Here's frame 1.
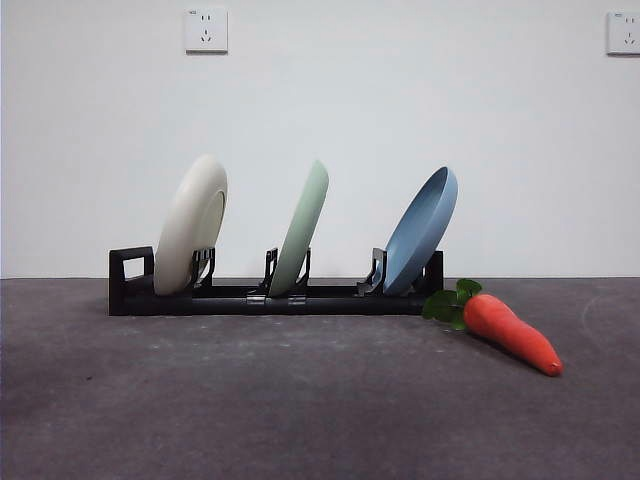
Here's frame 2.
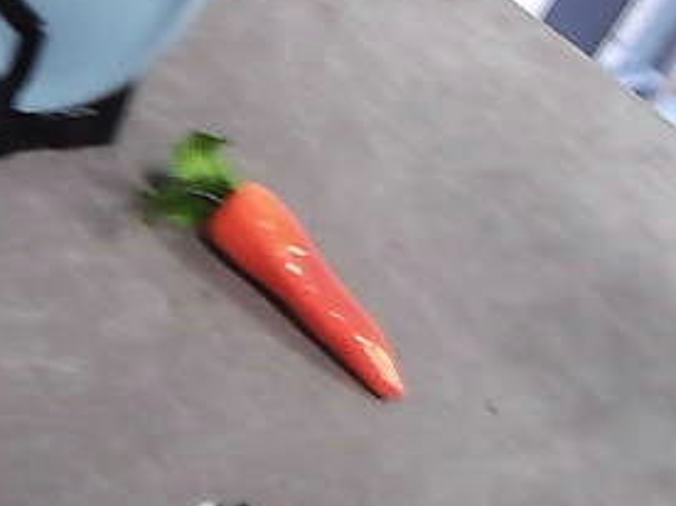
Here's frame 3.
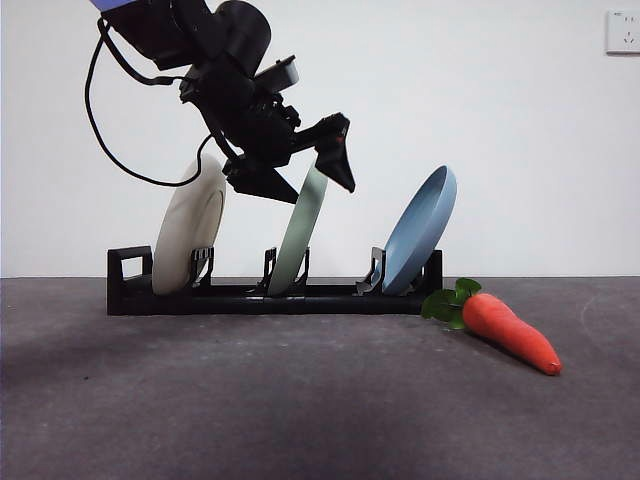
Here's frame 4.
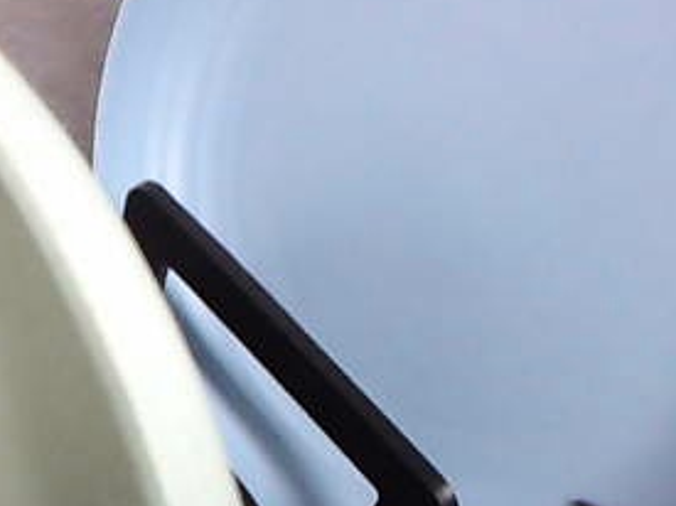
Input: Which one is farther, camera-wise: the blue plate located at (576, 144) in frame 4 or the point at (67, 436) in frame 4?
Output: The blue plate located at (576, 144) in frame 4
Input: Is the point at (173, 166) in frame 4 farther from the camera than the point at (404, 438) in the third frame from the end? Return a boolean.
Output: False
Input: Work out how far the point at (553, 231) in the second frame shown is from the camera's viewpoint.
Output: ~79.3 centimetres
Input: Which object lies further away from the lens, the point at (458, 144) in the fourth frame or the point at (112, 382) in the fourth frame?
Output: The point at (458, 144) in the fourth frame
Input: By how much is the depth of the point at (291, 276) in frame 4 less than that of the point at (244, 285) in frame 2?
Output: 29.7 centimetres
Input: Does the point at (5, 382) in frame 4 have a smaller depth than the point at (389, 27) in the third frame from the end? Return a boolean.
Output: True
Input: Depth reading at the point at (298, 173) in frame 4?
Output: ~29.6 centimetres
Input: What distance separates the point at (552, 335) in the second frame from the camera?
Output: ~68.9 centimetres
